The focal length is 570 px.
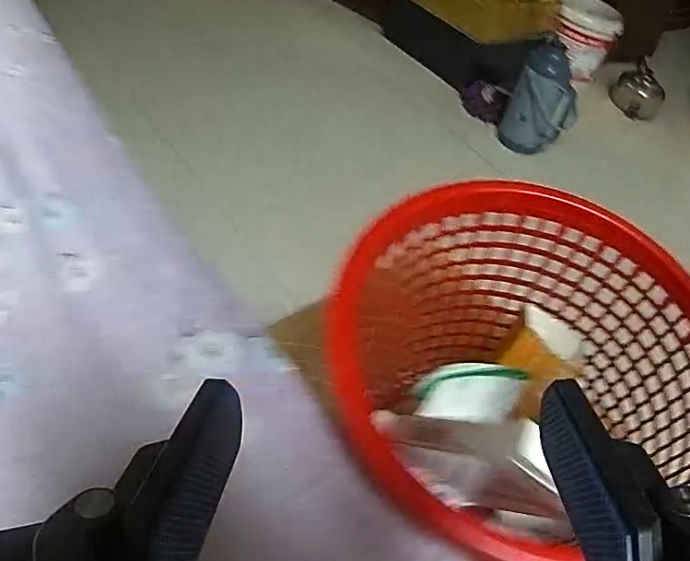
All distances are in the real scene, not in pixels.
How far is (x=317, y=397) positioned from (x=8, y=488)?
137 millimetres

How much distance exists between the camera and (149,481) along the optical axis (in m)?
0.084

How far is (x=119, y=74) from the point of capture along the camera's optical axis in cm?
174.4

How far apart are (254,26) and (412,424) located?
217.2 centimetres

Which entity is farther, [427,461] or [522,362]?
[522,362]

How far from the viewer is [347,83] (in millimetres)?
1878

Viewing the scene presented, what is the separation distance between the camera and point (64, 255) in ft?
0.848

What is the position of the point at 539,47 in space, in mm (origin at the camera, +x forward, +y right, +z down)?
(1568, 592, -715)

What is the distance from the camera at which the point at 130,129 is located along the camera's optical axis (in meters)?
1.555

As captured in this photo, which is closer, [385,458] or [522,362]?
[385,458]

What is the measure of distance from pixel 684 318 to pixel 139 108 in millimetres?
1683

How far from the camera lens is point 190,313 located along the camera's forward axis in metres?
0.247

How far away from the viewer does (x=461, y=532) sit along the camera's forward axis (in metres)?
0.176

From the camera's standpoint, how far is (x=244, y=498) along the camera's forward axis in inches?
7.72

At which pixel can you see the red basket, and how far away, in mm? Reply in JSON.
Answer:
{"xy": [663, 293], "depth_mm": 285}

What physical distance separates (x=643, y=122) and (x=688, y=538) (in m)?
2.438

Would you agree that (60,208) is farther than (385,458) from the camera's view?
Yes

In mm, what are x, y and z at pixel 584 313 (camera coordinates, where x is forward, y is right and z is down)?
(331, 148, 22)
